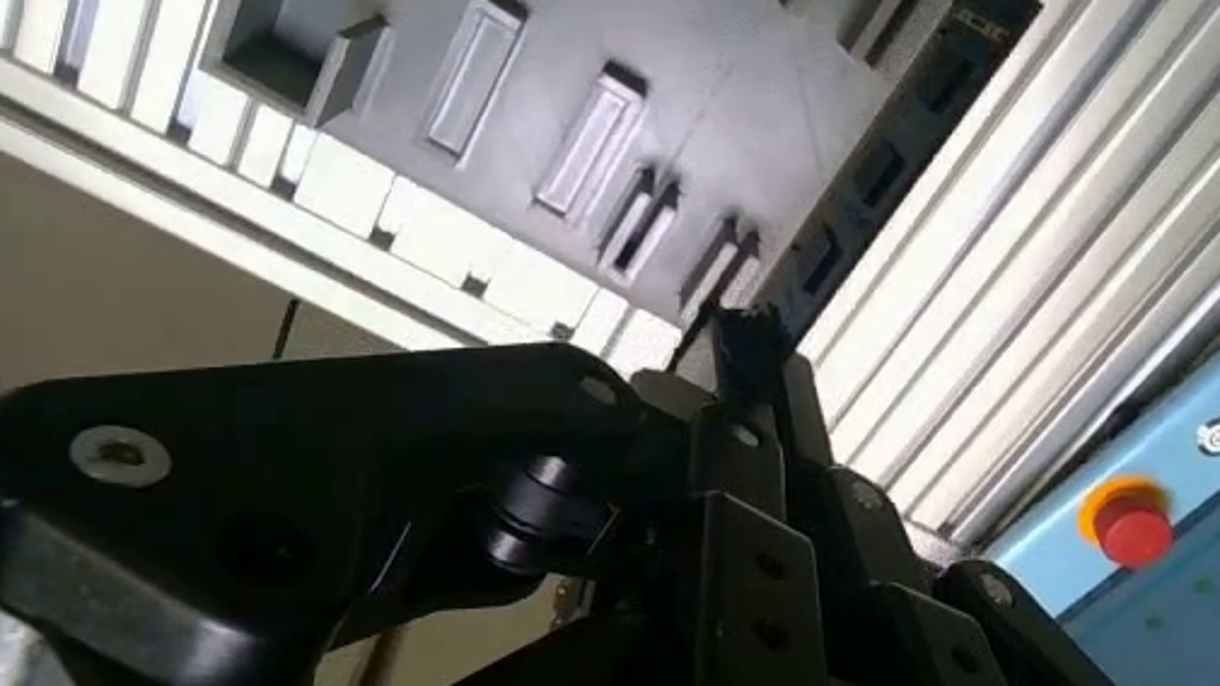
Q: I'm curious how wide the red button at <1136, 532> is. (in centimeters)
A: 2.8 cm
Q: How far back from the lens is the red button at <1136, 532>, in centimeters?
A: 38.2 cm
